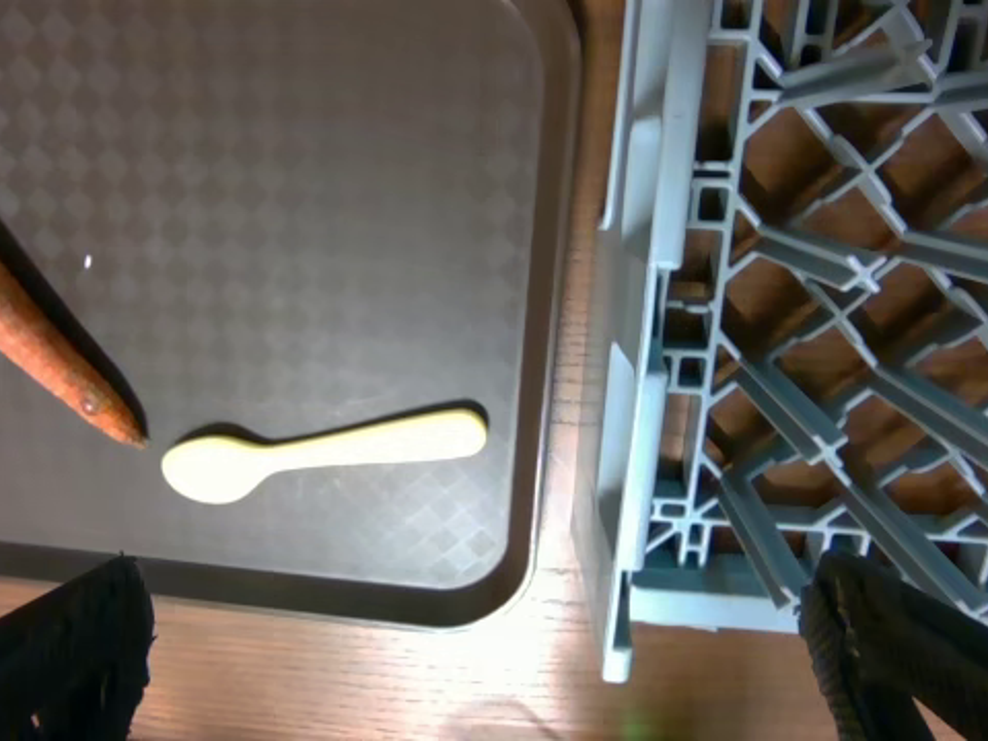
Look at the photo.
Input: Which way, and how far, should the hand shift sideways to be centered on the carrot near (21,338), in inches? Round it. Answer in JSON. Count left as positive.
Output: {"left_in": 8}
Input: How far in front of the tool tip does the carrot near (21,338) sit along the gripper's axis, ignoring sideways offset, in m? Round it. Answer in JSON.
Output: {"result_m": 0.20}
